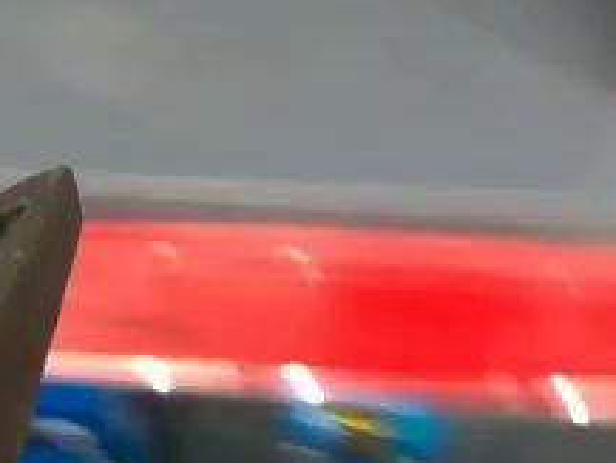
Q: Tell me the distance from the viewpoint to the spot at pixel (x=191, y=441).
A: approximately 25.5 inches
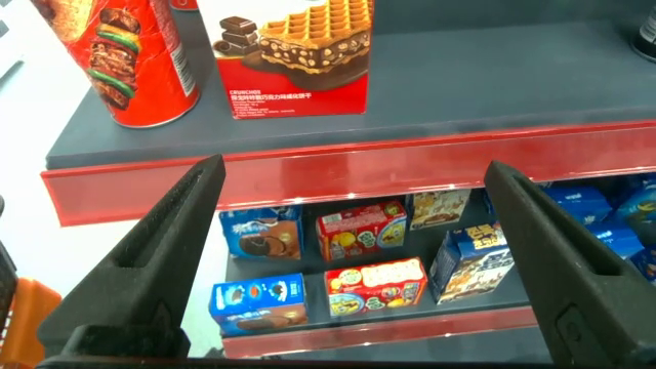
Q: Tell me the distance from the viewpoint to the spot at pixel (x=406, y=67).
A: approximately 11.2 inches
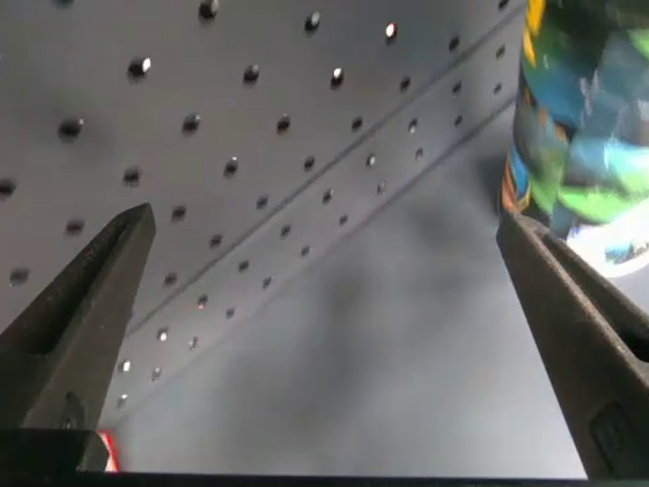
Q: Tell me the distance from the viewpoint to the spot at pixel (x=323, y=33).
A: approximately 5.7 inches
